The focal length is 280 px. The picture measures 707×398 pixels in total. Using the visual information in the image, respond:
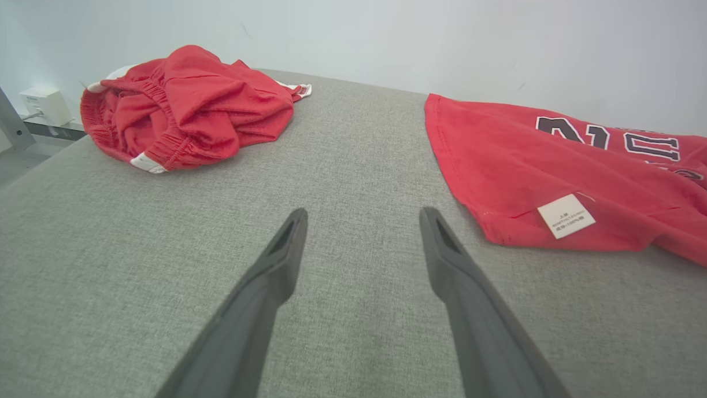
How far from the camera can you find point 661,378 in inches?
5.72

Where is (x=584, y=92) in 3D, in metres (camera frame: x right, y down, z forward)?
(0.472, -0.218, 0.546)

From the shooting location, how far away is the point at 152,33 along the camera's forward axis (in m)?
0.594

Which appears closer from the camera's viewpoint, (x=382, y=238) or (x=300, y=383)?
(x=300, y=383)

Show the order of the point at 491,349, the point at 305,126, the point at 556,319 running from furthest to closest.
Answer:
the point at 305,126 → the point at 556,319 → the point at 491,349

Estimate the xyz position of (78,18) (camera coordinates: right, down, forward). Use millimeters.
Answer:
(-607, -398, 592)

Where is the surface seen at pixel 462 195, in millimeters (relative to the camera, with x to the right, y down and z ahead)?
(88, -3, 223)

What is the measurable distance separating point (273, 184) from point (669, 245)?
0.974 feet

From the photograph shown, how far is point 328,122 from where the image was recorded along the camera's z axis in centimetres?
30.0

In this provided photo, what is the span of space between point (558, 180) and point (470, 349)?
0.202m

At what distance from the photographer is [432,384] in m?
0.141

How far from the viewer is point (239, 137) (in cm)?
25.5

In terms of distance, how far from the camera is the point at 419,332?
6.15 inches

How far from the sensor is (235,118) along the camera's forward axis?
0.803ft

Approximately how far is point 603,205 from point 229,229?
265 millimetres

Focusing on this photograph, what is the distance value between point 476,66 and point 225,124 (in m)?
0.515

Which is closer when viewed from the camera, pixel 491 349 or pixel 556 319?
pixel 491 349

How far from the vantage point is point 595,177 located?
21.9 centimetres

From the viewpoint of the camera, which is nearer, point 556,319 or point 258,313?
point 258,313

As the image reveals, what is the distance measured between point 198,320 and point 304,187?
115mm

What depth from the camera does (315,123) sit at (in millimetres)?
298

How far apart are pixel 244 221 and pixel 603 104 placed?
72.8cm

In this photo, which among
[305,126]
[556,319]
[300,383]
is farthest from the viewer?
[305,126]
